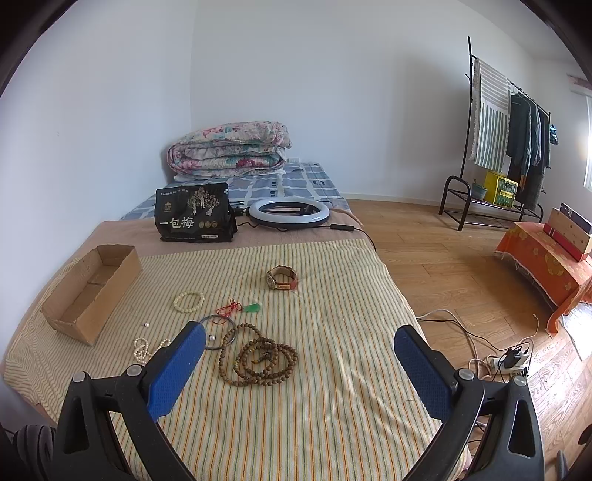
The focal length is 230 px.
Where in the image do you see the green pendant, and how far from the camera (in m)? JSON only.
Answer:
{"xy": [252, 307], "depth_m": 0.384}

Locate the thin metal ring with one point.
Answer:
(222, 333)

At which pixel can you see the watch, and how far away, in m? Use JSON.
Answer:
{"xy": [282, 278], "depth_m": 0.457}

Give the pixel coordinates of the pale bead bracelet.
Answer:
(189, 300)

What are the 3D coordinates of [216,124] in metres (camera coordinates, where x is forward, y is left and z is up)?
(1.477, 0.624, 1.028)

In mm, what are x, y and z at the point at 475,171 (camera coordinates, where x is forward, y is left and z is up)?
(1457, -1586, 755)

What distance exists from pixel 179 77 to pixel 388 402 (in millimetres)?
1943

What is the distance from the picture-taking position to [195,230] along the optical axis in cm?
56.9

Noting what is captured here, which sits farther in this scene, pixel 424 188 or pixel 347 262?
pixel 424 188

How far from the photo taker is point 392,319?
1.199 feet

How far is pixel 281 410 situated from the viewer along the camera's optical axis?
0.235 metres

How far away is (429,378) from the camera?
0.068 metres

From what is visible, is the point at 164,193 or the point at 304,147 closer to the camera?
the point at 164,193

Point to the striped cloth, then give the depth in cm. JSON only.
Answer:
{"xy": [326, 333], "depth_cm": 34.5}

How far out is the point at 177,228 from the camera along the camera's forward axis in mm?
569

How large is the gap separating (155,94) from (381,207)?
1840 millimetres

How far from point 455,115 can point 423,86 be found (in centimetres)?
42.1

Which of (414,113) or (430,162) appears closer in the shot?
(414,113)

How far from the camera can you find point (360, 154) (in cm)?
167.5

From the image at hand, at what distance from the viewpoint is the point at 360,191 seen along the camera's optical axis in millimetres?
1859

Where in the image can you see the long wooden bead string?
(259, 361)

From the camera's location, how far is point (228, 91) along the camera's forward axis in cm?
133.7

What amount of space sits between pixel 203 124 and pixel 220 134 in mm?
576
